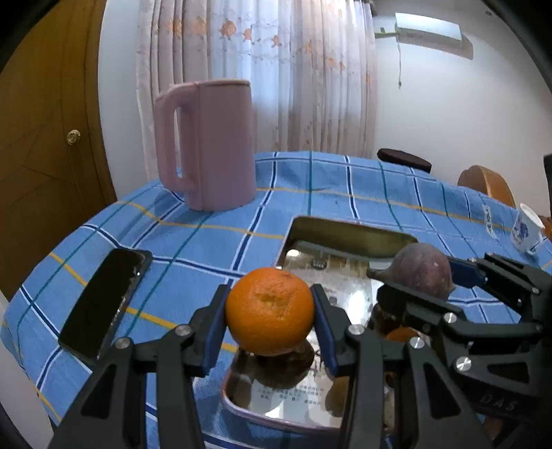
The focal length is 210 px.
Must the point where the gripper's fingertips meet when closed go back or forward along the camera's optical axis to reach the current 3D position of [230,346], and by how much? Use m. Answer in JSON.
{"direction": "forward", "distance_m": 0.021}

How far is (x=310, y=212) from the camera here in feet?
1.070

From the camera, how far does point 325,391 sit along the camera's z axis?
11.8cm

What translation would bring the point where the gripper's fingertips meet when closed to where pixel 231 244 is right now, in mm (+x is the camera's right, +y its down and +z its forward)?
(-47, -24, 127)

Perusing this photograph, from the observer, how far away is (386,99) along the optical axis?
71.88 inches

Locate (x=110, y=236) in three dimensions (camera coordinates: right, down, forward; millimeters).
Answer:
(-234, 0, 245)

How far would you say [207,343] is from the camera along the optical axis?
71 millimetres

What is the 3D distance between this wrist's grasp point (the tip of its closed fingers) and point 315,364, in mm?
72

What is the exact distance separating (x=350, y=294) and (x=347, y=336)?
13.4 centimetres

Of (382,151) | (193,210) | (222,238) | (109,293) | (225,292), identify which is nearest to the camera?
(225,292)

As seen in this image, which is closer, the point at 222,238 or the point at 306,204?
the point at 222,238

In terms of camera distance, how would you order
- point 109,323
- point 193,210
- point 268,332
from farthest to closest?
1. point 193,210
2. point 109,323
3. point 268,332

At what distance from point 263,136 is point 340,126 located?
2.965ft

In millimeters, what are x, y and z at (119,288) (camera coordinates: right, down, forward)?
(-167, 57, 185)

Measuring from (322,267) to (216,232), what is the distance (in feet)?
0.485

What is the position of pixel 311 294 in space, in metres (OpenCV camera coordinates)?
(0.022, 0.031, 0.107)

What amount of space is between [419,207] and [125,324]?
50.4 centimetres

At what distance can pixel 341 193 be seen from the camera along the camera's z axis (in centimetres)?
37.3

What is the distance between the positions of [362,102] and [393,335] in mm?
2333

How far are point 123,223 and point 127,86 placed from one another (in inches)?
27.09

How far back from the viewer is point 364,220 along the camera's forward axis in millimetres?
315

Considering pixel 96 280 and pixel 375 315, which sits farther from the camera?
pixel 96 280

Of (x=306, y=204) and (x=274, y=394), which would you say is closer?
(x=274, y=394)

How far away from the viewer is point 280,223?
0.986ft

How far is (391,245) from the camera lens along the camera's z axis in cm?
21.4

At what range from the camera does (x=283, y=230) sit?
0.285m

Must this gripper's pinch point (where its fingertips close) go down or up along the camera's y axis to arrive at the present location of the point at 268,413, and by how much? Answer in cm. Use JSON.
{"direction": "down", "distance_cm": 8.4}
